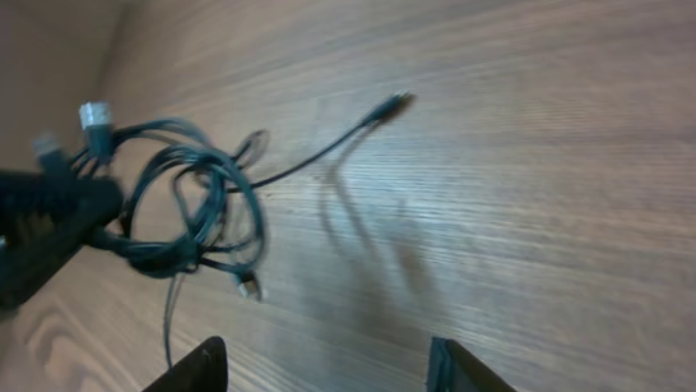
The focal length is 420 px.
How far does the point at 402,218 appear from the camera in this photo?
281mm

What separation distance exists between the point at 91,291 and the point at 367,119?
0.454m

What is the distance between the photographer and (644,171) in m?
0.206

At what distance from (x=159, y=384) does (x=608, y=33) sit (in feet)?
0.901

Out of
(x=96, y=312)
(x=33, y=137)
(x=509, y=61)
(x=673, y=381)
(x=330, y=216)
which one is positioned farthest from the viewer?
(x=33, y=137)

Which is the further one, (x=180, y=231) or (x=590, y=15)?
(x=180, y=231)

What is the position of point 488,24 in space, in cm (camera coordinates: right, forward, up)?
(9.6, 28.6, 11.6)

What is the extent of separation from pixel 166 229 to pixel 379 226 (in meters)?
0.286

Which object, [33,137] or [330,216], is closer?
[330,216]

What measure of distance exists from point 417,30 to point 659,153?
0.617ft

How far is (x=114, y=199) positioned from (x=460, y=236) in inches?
7.93

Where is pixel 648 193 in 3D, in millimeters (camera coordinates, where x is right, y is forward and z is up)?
(145, 203, 1)

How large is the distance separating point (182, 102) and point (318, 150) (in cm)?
27.2

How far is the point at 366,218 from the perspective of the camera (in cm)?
29.8

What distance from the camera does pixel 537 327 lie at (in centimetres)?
21.3

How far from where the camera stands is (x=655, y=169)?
8.03 inches

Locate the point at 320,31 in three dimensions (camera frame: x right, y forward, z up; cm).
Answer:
(-2.6, 39.7, 15.7)

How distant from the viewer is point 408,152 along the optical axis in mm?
294

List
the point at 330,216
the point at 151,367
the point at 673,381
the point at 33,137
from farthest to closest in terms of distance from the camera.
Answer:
the point at 33,137 > the point at 151,367 > the point at 330,216 > the point at 673,381

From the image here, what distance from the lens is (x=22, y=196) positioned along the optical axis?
20.0 centimetres

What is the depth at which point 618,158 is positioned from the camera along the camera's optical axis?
0.215 meters

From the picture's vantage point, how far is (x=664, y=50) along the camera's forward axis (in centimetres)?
21.8

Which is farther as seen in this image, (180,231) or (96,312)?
(96,312)
